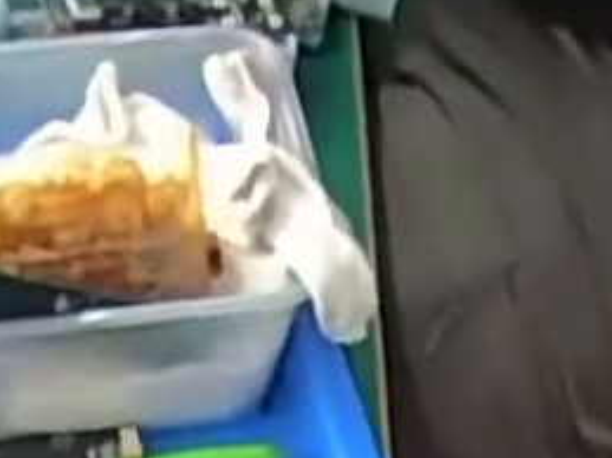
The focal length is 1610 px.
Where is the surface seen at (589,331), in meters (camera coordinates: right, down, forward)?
(0.129, 0.047, 0.761)

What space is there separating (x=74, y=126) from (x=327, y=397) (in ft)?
0.363

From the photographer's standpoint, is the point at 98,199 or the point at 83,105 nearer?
the point at 98,199

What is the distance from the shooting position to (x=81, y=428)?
1.416 ft

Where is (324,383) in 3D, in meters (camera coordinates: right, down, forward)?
(0.005, 0.039, 0.412)

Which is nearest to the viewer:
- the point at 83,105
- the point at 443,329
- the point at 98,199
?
the point at 98,199

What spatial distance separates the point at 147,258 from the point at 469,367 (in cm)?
34.4

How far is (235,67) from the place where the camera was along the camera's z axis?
45.5cm

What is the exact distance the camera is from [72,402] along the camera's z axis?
1.381 feet

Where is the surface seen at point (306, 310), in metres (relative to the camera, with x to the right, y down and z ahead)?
(0.000, 0.021, 0.407)

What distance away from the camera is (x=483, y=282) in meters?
0.731

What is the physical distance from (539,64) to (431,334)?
6.11 inches

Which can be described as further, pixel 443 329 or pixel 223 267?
pixel 443 329

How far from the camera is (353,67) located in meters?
0.600

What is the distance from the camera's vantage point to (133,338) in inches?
15.76

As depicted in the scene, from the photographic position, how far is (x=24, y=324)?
38.0 centimetres

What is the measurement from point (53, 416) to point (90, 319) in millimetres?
50

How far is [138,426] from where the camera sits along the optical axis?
0.437 m

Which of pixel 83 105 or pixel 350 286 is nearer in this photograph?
pixel 350 286

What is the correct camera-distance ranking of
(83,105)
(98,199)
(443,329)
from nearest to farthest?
1. (98,199)
2. (83,105)
3. (443,329)

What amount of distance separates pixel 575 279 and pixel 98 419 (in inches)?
14.87

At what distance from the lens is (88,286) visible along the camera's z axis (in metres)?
0.404

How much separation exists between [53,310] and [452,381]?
14.53 inches
